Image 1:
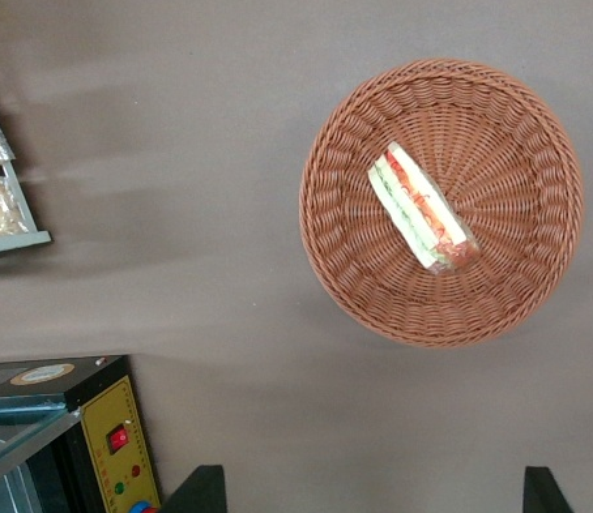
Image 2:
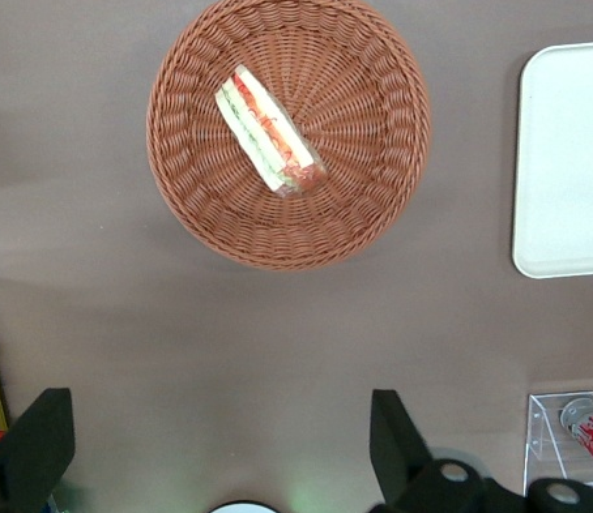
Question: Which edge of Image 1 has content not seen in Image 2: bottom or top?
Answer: Top

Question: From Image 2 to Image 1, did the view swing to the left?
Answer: Yes

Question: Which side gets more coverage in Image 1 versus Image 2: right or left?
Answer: Left

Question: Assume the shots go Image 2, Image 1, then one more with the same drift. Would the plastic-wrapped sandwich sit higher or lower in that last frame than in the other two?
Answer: Lower

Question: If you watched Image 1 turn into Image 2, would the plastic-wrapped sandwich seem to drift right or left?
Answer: Left

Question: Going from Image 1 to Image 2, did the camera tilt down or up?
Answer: Down

